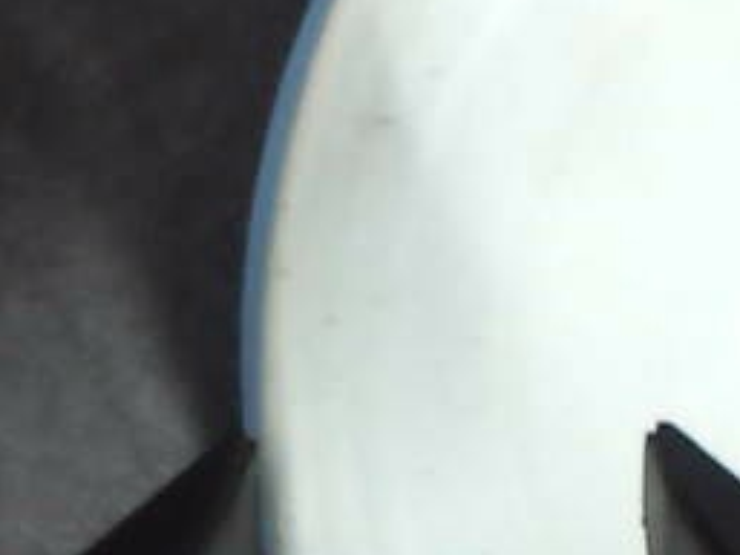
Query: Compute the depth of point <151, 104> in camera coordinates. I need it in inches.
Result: 6.8 inches
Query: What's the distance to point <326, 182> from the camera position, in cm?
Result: 16.1 centimeters
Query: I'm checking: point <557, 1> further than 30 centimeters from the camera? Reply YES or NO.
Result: NO
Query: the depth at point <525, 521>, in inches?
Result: 7.1 inches
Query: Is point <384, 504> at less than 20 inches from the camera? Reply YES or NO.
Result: YES
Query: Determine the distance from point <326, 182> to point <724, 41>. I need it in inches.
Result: 2.8 inches
